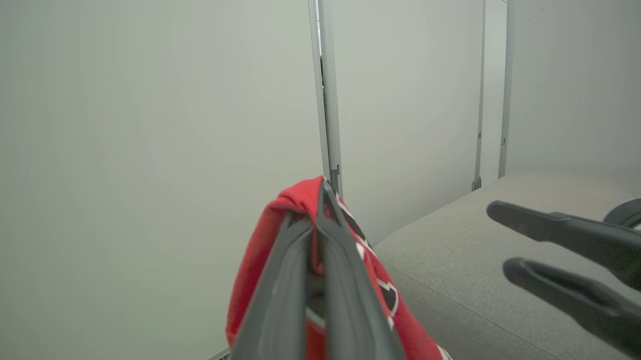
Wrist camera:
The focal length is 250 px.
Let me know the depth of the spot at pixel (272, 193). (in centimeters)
68.3 centimeters

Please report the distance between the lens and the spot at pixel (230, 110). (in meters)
0.586 meters

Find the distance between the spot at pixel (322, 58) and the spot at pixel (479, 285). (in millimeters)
674 millimeters

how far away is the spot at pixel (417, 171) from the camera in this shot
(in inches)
42.9 inches

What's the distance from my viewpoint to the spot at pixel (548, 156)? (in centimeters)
103.6 centimeters

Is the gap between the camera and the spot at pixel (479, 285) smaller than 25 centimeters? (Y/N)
N

